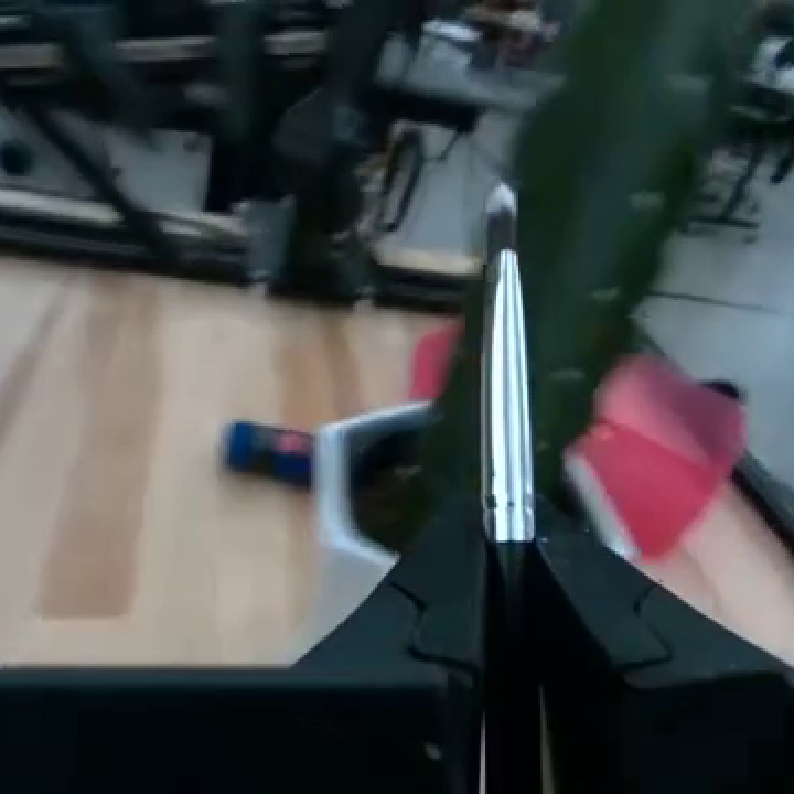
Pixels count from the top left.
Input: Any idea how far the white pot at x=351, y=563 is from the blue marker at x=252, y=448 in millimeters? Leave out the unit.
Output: 231
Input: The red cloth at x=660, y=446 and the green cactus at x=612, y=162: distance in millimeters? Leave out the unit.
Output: 493
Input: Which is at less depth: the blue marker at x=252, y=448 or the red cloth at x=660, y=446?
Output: blue marker
